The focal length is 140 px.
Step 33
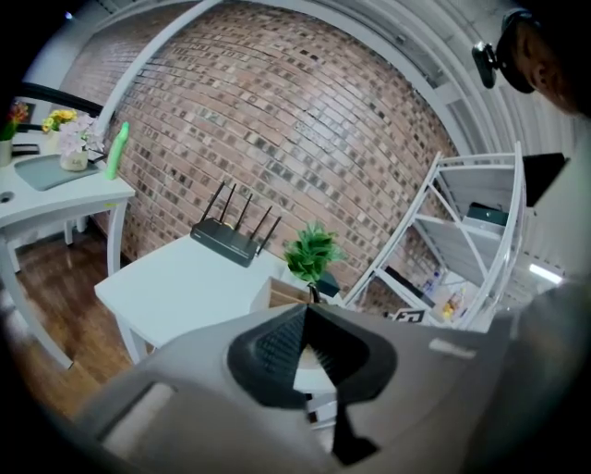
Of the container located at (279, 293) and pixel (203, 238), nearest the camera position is the container located at (279, 293).
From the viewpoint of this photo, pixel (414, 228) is eighty-two centimetres away.
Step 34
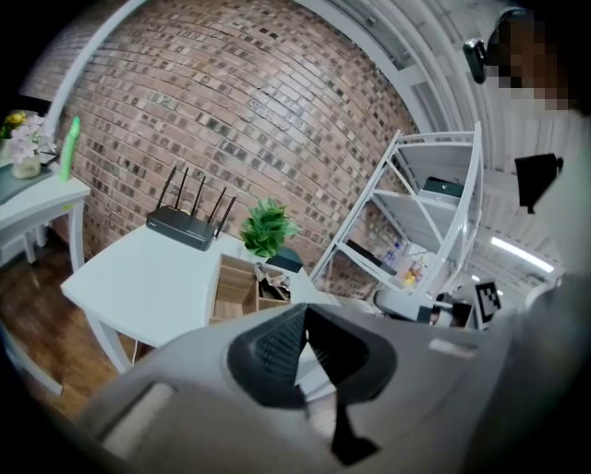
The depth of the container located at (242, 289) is thirty-two centimetres.
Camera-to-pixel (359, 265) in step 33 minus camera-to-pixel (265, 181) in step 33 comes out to nineteen centimetres.
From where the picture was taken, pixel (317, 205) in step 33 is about seventy centimetres away.
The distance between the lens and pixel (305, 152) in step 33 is sixty-three centimetres.
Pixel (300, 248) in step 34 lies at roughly eighty-eight centimetres from the camera.
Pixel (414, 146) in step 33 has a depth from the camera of sixty-seven centimetres.
